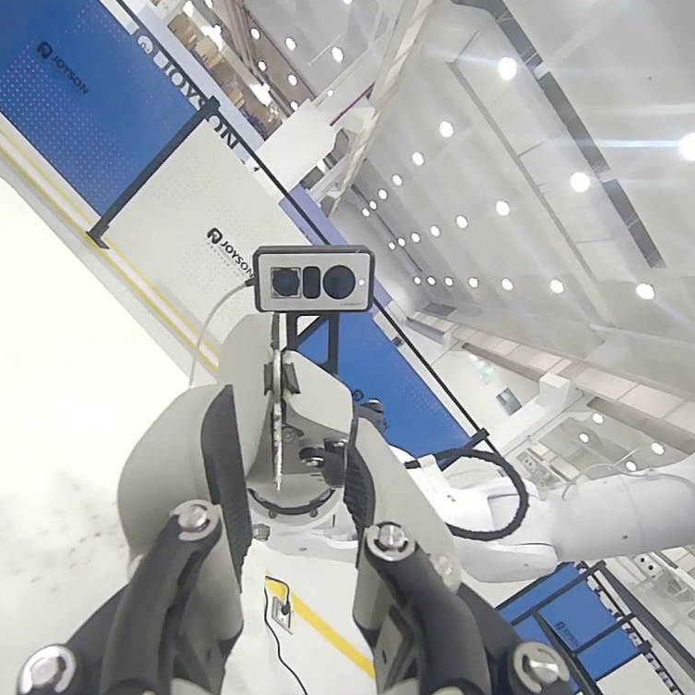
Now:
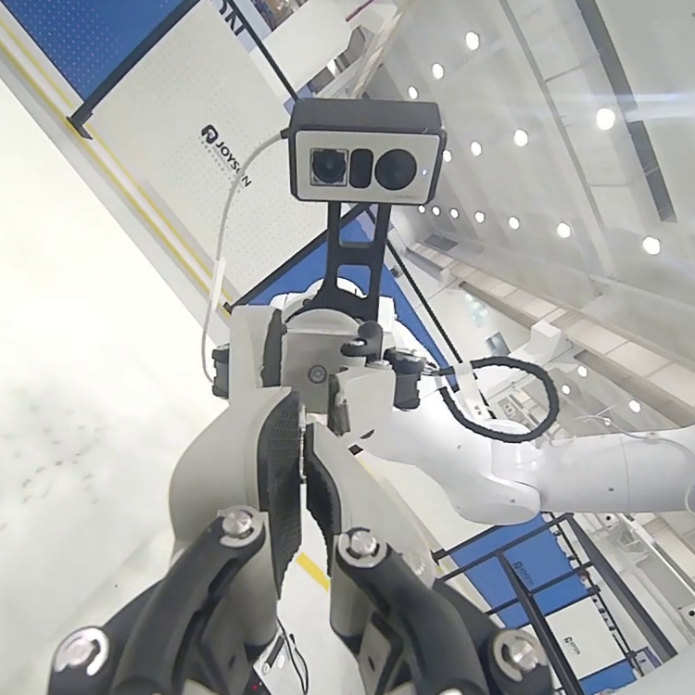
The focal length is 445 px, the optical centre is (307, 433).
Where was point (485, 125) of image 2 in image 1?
[467, 200]
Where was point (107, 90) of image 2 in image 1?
[121, 206]
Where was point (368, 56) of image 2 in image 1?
[353, 153]
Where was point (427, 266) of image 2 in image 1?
[429, 332]
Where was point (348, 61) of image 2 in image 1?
[336, 159]
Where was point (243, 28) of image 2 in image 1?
[237, 142]
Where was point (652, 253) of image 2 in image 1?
[647, 298]
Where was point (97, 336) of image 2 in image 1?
[126, 423]
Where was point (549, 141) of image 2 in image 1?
[529, 207]
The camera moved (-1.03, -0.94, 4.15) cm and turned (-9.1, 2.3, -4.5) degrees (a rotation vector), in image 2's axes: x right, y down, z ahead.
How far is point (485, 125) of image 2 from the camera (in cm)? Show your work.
Match in image 1: (467, 200)
Lens distortion: too large to triangulate
Depth by eye ≈ 651.3 cm
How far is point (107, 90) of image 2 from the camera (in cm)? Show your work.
Match in image 1: (121, 206)
Lens distortion: too large to triangulate
Depth by eye ≈ 231.5 cm
